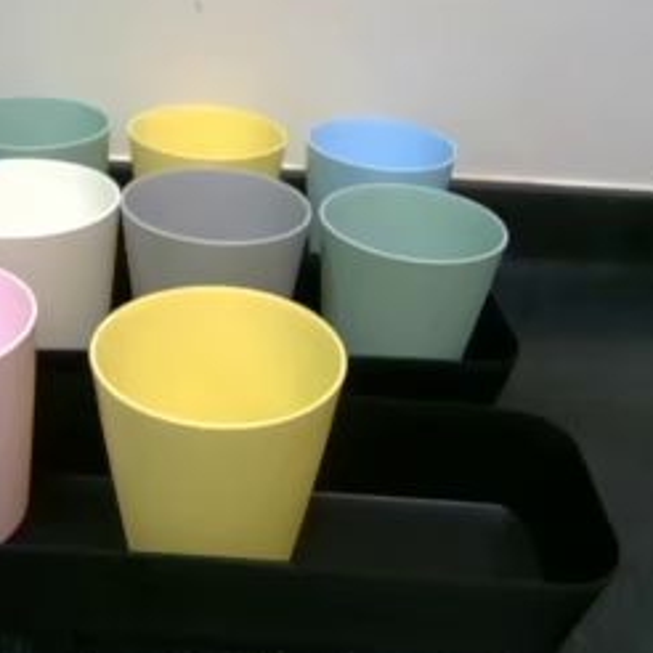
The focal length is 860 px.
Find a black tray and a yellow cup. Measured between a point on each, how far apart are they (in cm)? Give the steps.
Black tray: at (457, 550), depth ≈ 33.0 cm
Yellow cup: at (216, 359), depth ≈ 30.7 cm
Difference in the image plane ≈ 11.6 cm
Depth difference = 33.0 - 30.7 = 2.3 cm
Straight-line distance = √(difference in the image plane² + depth difference²) = √(11.6² + 2.3²) = 11.8 cm
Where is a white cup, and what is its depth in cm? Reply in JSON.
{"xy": [17, 213], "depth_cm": 38.4}
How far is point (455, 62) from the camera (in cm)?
53.0
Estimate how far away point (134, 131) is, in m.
0.450
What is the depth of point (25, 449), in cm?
29.5
